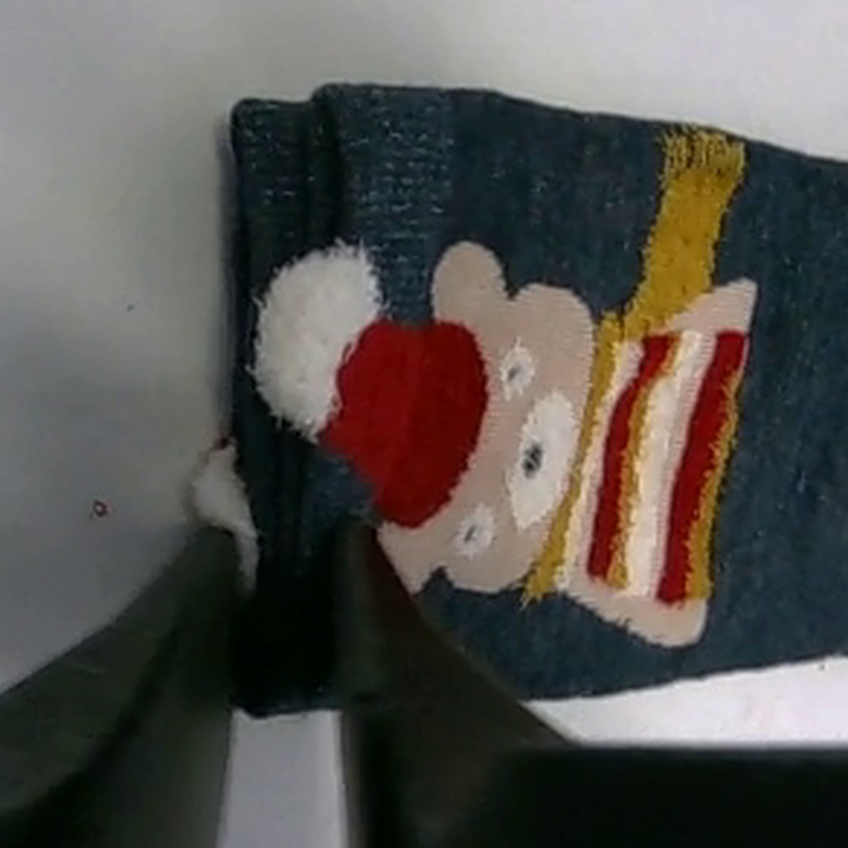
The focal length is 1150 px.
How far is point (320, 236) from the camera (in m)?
0.132
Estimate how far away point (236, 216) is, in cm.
13.6
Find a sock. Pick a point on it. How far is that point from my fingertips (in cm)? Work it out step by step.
Where the fingertips would meet: at (284, 548), depth ≈ 14.9 cm
Sock: at (672, 399), depth ≈ 15.7 cm
Forward = object depth - fingertip depth = 15.7 - 14.9 = 0.8 cm
Right of the fingertips ≈ 5.3 cm
Down from the fingertips ≈ -1.9 cm
Total distance = √(forward² + right² + down²) = √(0.8² + 5.3² + (-1.9)²) = 5.7 cm
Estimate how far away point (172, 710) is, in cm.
10.3
